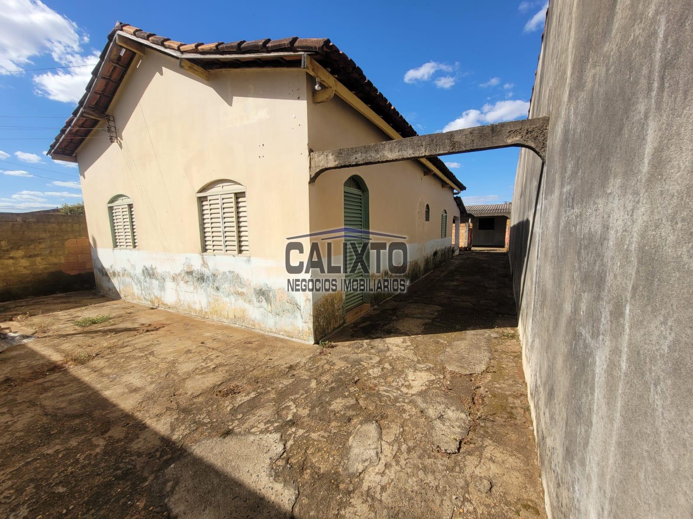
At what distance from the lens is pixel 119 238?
726 centimetres

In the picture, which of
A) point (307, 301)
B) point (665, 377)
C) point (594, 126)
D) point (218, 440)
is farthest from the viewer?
point (307, 301)

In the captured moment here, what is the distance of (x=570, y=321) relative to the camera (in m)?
1.55

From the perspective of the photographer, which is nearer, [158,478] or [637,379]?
[637,379]

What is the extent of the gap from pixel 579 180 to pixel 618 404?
1.29 meters

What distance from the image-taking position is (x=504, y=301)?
21.1ft

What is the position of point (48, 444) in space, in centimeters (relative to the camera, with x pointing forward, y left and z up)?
(238, 274, -171)

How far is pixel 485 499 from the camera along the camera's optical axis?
1799 mm

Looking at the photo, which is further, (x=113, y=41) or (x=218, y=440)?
(x=113, y=41)

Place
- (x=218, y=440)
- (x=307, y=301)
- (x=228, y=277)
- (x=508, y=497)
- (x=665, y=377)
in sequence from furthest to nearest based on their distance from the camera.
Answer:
1. (x=228, y=277)
2. (x=307, y=301)
3. (x=218, y=440)
4. (x=508, y=497)
5. (x=665, y=377)

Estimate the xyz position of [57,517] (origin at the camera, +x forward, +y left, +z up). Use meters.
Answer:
(1.76, 1.97, -1.76)

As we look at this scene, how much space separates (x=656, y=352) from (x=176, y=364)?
470cm

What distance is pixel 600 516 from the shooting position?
1.02 meters

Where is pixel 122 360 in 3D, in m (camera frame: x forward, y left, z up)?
(3.94, 3.42, -1.54)

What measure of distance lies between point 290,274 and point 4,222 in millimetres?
9571

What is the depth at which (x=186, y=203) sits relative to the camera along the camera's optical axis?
17.8 ft

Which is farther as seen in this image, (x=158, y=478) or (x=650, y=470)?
(x=158, y=478)

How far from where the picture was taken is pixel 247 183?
4.51m

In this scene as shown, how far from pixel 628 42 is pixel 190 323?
6.62m

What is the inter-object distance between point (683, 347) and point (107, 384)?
495 centimetres

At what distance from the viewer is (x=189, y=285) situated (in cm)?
574

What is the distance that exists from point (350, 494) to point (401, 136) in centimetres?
687

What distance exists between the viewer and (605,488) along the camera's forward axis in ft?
3.29
